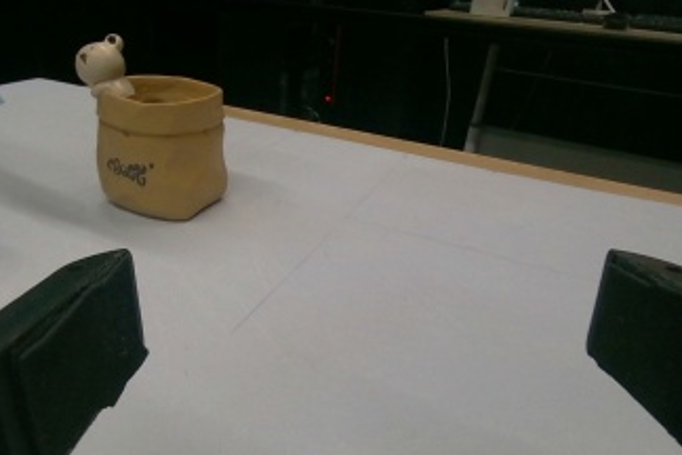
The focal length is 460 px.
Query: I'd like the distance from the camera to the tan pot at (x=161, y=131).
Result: Its depth is about 26.7 centimetres.
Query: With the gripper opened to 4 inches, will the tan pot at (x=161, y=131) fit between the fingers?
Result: yes
